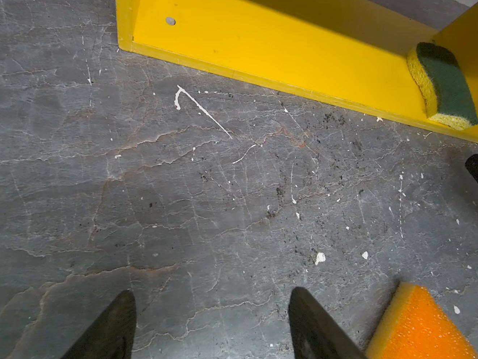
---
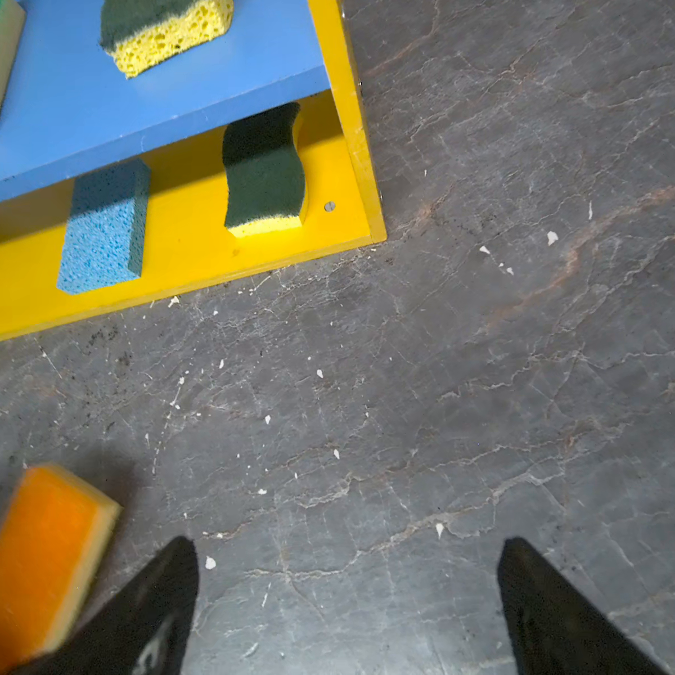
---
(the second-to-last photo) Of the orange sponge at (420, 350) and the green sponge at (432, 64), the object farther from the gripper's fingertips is the green sponge.
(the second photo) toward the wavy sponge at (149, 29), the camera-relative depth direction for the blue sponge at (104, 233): closer
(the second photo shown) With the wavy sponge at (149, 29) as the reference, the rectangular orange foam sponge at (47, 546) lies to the left in the picture.
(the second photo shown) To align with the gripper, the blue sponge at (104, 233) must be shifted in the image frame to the right.
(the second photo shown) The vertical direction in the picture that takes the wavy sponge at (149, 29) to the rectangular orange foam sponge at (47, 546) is down.
